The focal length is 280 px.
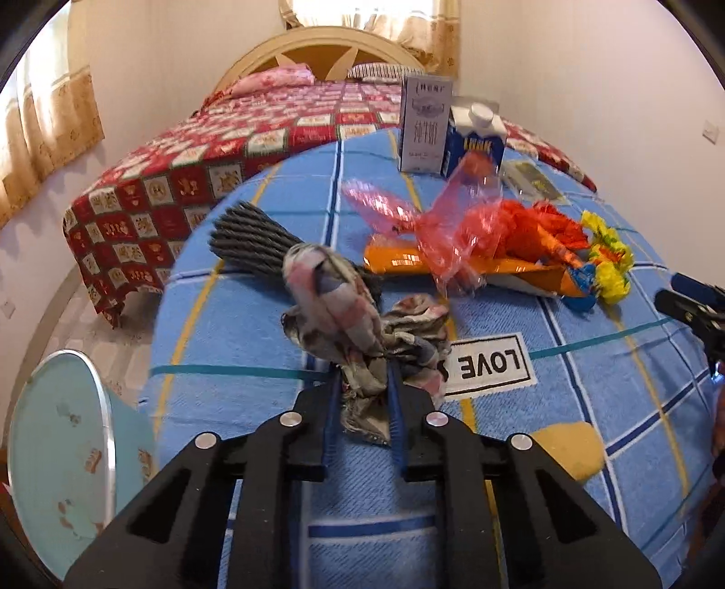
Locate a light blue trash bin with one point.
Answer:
[59,458]

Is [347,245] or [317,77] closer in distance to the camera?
[347,245]

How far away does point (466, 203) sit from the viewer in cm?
16.2

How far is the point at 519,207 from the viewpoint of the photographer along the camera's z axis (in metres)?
0.187

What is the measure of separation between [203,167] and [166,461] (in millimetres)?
595

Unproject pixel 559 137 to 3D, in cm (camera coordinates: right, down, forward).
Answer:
(138.2, -113.0, 135.6)

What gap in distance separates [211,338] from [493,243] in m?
0.175

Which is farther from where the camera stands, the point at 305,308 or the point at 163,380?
the point at 163,380

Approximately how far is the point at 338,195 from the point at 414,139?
12.5 centimetres

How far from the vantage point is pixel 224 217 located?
6.73 inches

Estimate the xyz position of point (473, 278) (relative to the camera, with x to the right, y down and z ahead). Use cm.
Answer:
(5.9, -1.0, 14.1)

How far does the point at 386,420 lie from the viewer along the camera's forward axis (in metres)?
0.112

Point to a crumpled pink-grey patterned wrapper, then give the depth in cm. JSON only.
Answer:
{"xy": [335, 308], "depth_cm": 10.0}

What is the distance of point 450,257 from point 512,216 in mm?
69

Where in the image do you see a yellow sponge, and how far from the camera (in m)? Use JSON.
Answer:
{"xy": [570, 449], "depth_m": 0.078}

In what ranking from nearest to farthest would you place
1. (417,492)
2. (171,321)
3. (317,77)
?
(417,492)
(171,321)
(317,77)

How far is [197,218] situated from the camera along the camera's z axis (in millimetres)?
582

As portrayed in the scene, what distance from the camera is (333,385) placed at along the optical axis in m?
0.098

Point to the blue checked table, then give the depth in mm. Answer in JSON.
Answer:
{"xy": [254, 326], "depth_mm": 152}

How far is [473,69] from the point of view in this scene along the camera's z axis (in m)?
1.718

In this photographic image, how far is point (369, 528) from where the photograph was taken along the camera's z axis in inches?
3.23
